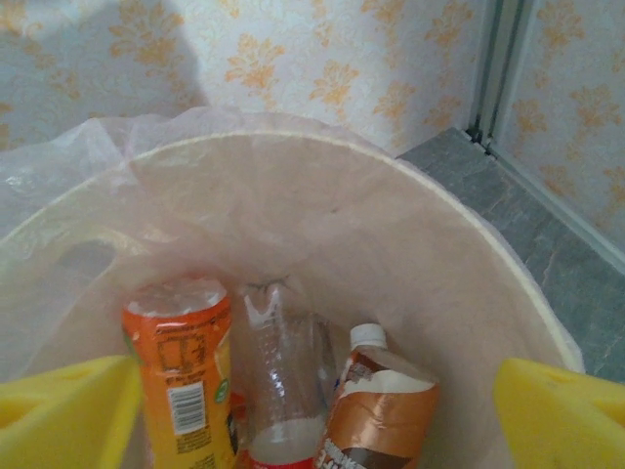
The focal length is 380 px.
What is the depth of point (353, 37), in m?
0.37
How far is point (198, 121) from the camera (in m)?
0.19
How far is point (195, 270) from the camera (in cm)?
25.2
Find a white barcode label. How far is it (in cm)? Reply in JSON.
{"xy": [187, 407], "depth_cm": 22.7}
